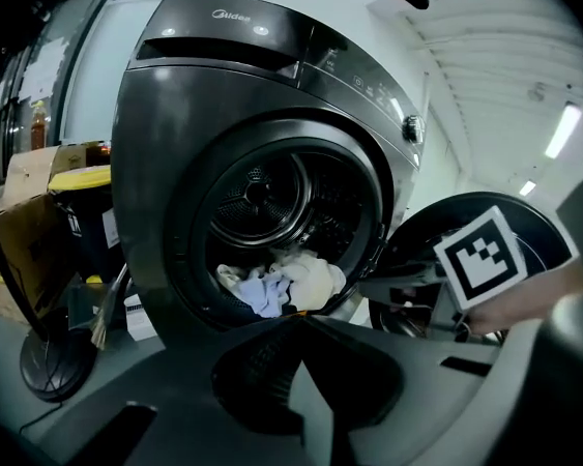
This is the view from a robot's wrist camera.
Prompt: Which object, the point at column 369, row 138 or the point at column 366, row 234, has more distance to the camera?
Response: point at column 366, row 234

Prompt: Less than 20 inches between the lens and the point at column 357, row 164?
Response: yes

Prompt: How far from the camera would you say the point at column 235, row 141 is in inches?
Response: 6.3

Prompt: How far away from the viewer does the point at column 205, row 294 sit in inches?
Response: 9.4

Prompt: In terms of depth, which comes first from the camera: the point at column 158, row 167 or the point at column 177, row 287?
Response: point at column 158, row 167

